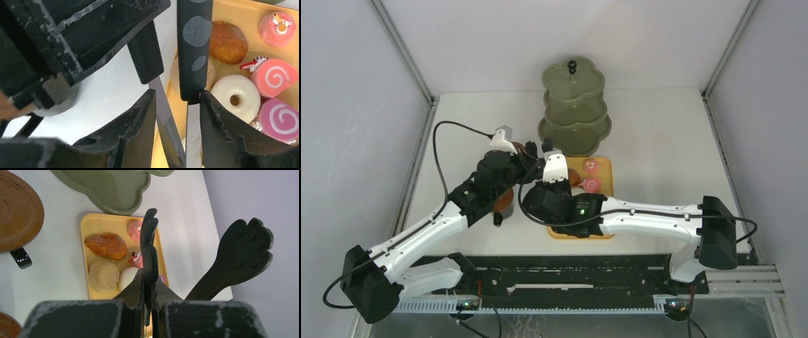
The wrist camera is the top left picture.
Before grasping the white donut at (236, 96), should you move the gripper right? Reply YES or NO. YES
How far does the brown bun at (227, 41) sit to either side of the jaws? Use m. 0.071 m to the right
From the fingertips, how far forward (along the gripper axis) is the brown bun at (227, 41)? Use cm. 16.7 cm
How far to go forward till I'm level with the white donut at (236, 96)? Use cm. 9.4 cm
